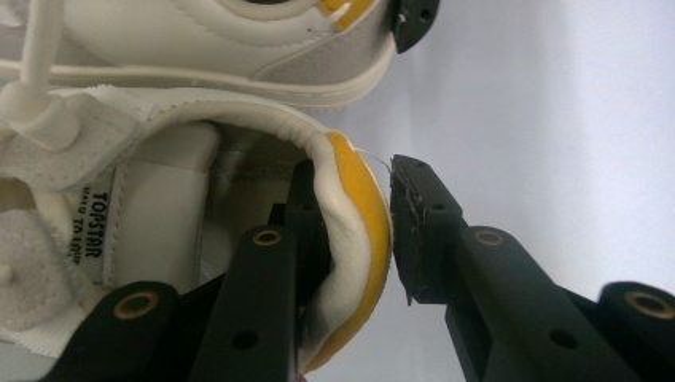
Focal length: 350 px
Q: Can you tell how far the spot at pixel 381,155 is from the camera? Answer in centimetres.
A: Somewhere near 15.4 cm.
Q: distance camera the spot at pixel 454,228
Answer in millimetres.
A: Around 74 mm.
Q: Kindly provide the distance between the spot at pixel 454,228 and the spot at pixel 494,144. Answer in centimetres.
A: I get 9.8 cm.
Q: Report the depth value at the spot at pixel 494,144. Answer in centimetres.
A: That's 15.6 cm.
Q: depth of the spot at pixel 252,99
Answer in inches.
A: Estimated at 2.7 in.
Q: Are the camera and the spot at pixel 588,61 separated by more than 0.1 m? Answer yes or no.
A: Yes
